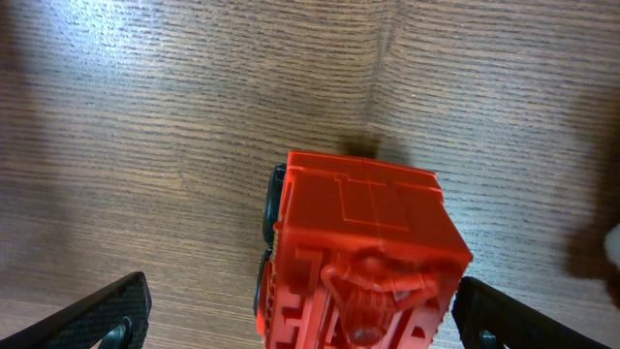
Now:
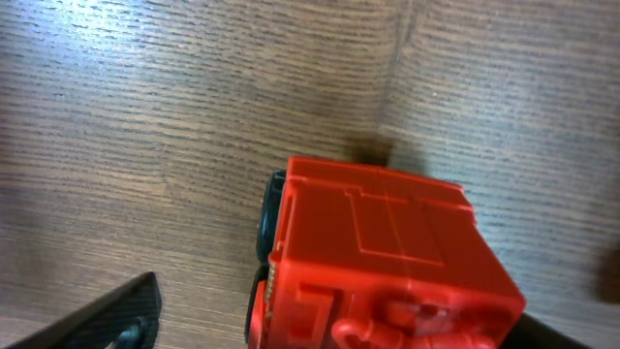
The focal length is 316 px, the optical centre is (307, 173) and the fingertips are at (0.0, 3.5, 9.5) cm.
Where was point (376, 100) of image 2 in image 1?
[363, 101]
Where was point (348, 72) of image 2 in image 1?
[338, 78]
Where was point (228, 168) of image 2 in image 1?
[236, 164]
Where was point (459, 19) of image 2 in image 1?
[431, 31]
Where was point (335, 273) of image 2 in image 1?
[325, 235]
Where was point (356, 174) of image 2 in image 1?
[344, 164]
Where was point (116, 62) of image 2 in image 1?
[139, 74]
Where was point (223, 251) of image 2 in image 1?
[233, 238]
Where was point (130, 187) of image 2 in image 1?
[150, 183]
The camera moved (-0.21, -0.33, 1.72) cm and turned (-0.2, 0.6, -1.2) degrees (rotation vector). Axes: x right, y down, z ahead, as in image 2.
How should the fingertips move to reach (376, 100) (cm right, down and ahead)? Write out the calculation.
Match in image 1: (363, 101)
Lens distortion: small
Corrected for the turn = (363, 101) rotated by (0.2, -0.6, 1.2) degrees = (361, 101)
Parallax in x = 361 - 376 = -15 px
Pixels from centre = 361 - 307 = 54 px
Depth = (focal length * move right - pixels from centre * move ahead) / parallax = (316 * (-0.21) - 54 * 1.72) / (-15) = (-66.36 - 92.88) / (-15) = -159.24 / (-15) = 10.6 cm
Right of the camera = (x - centre x) * depth / focal length = (376 - 307) * 10.6 / 316 = 2.3 cm
Down from the camera = (y - centre y) * depth / focal length = (100 - 173) * 10.6 / 316 = -2.4 cm
From the fingertips = (right, down, depth) - fingertips = (2.3, -2.4, 10.6) - (0.0, 3.5, 9.5) = (2.3, -5.9, 1.1) cm
Would the fingertips close on that exact spot? no
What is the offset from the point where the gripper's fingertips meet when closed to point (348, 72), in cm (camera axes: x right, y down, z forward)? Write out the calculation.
Match in image 1: (338, 78)
Lens distortion: small
Corrected for the turn = (338, 78) rotated by (0.2, -0.6, 1.2) degrees = (337, 78)
Parallax in x = 337 - 348 = -11 px
Pixels from centre = 337 - 307 = 30 px
Depth = (focal length * move right - pixels from centre * move ahead) / parallax = (316 * (-0.21) - 30 * 1.72) / (-11) = (-66.36 - 51.6) / (-11) = -117.96 / (-11) = 10.7 cm
Right of the camera = (x - centre x) * depth / focal length = (348 - 307) * 10.7 / 316 = 1.4 cm
Down from the camera = (y - centre y) * depth / focal length = (72 - 173) * 10.7 / 316 = -3.4 cm
From the fingertips = (right, down, depth) - fingertips = (1.4, -3.4, 10.7) - (0.0, 3.5, 9.5) = (1.4, -6.9, 1.2) cm
Would the fingertips close on that exact spot? no
